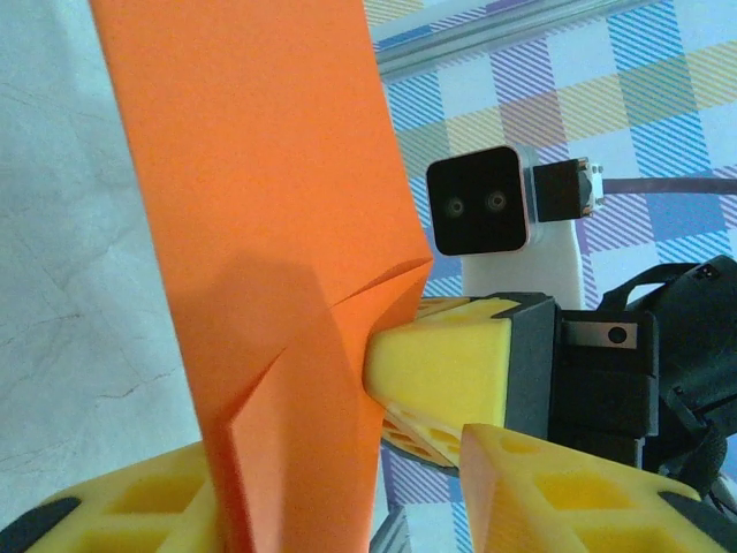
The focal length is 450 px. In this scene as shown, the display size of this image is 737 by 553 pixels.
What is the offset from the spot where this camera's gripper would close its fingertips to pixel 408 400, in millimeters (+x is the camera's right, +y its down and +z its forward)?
(10, -5, 17)

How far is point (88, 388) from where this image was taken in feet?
0.773

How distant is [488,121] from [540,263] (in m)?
0.612

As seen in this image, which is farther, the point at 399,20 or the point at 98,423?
the point at 399,20

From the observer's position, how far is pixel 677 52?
0.649 metres

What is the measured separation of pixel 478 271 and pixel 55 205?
218mm

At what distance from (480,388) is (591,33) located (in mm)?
774

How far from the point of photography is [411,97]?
2.548ft

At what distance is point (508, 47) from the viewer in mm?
727

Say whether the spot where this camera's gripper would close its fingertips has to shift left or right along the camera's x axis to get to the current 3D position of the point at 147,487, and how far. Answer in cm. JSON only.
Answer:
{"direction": "left", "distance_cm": 3.4}

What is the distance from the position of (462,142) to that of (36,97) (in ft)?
2.038

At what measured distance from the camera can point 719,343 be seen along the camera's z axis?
0.628 ft

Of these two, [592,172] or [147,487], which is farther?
[592,172]

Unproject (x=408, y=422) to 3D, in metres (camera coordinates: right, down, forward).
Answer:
(0.012, 0.039, 0.121)

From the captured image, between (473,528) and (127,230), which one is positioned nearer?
(473,528)

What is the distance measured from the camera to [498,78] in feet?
2.396

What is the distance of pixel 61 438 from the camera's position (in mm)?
218

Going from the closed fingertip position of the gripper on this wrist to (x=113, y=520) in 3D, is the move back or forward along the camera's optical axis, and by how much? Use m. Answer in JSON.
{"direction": "back", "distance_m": 0.034}

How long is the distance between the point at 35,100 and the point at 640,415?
307mm

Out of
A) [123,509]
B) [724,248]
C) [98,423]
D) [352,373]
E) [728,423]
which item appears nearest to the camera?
[123,509]

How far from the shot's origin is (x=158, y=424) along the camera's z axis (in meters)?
0.276

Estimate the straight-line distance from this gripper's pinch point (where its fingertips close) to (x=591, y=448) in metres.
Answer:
0.092

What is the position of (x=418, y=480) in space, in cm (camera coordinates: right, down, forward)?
(9.1, 32.6, 72.4)

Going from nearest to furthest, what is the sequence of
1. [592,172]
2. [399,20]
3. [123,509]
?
1. [123,509]
2. [592,172]
3. [399,20]

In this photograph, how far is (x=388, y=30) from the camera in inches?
28.25

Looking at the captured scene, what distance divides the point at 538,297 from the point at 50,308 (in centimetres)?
22.6

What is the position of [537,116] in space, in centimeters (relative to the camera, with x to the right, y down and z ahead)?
(27.5, -25.3, 70.6)
